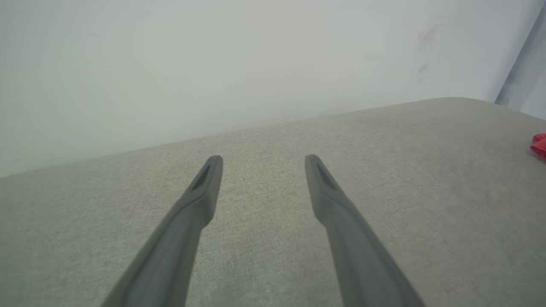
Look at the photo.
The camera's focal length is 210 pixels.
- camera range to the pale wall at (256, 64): 49.9 centimeters
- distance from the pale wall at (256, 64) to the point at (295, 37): 11.3 centimeters
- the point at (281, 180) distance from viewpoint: 23.7 centimeters
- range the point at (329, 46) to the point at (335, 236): 55.2 centimeters
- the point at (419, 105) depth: 43.8 centimeters
